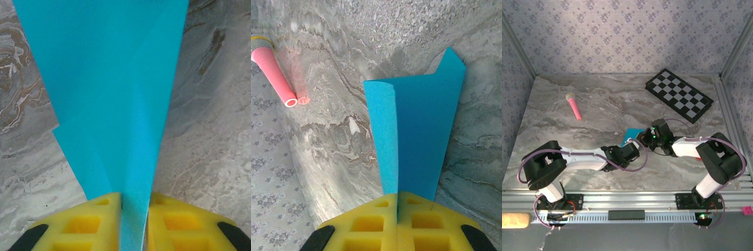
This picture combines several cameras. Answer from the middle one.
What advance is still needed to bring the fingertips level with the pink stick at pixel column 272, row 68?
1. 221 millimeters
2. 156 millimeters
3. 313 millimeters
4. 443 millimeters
3. 313 millimeters

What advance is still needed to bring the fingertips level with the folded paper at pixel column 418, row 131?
9 millimeters.

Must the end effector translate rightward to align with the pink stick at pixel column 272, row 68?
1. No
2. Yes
1. No

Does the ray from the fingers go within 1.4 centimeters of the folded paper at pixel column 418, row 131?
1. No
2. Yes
1. No

